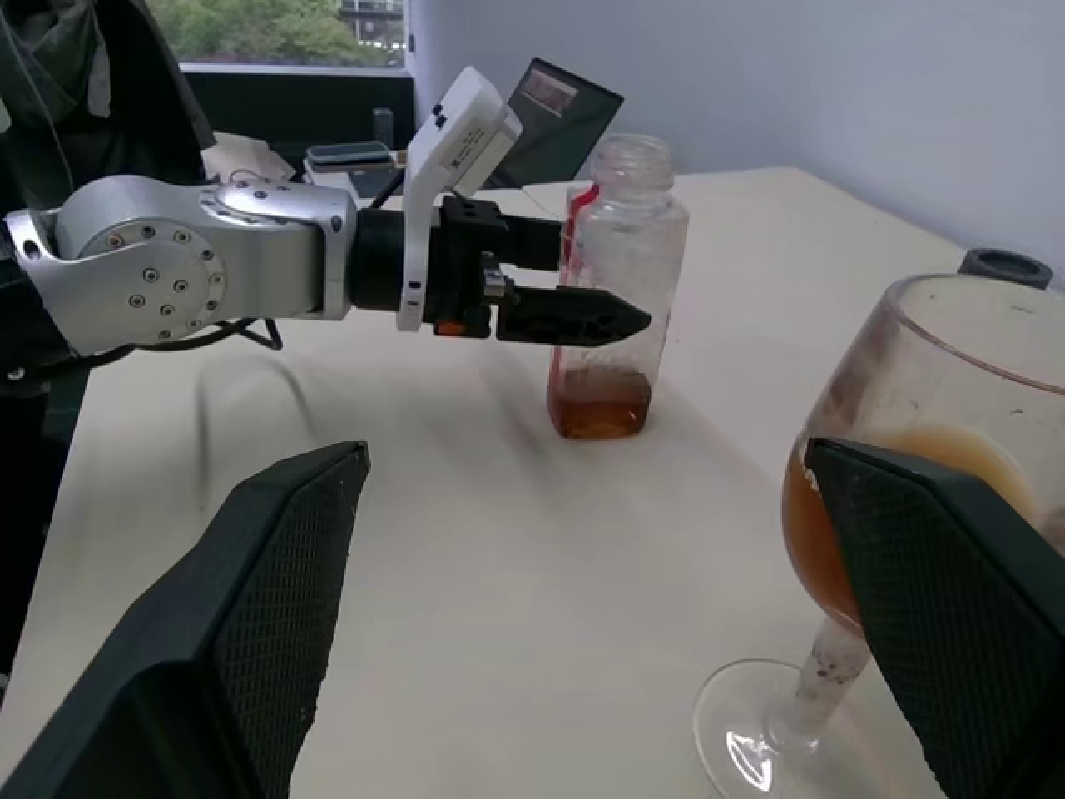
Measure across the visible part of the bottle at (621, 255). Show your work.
True span ≈ 16.5 cm
Edge pixels: (591, 439), (641, 135)
Span in pixels = √((641 − 591)² + (439 − 135)²) = 308 px
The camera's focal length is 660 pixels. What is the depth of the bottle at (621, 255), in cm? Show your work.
Distance from the camera = focal length × true span / span in pixels = 660 × 16.5 / 308 = 35.4 cm
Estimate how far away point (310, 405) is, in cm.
38.7
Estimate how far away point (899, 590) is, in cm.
8.0
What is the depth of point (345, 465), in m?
0.093
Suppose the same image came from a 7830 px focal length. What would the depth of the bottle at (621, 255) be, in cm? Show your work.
Distance from the camera = focal length × true span / span in pixels = 7830 × 16.5 / 308 = 419.5 cm
